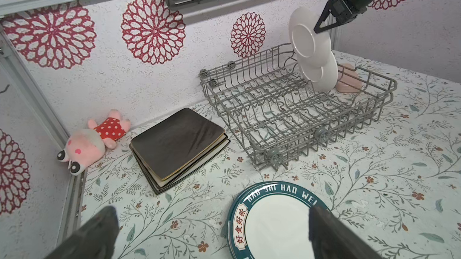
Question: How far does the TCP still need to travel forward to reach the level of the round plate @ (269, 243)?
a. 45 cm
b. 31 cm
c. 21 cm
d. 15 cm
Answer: d. 15 cm

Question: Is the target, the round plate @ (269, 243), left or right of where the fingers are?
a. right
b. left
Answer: a. right

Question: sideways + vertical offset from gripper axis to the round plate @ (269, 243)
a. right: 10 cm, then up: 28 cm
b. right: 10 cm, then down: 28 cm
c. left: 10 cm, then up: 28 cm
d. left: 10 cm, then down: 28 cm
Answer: b. right: 10 cm, then down: 28 cm

